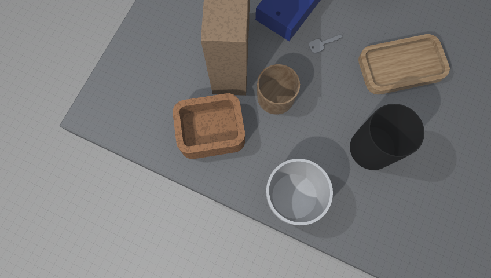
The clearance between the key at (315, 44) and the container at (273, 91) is 5.8 centimetres.
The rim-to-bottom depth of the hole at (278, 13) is 0.6 centimetres.
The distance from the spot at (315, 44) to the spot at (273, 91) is 9.4 centimetres.
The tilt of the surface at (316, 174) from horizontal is 83°.
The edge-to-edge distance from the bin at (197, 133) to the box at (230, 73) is 1.2 centimetres.
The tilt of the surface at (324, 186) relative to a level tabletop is 84°.
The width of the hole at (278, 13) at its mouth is 0.7 centimetres.
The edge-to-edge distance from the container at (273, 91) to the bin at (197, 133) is 2.7 centimetres.
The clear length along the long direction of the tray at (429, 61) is 10.3 centimetres.
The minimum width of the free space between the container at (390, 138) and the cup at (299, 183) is 5.5 centimetres.
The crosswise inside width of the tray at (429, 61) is 5.6 centimetres.
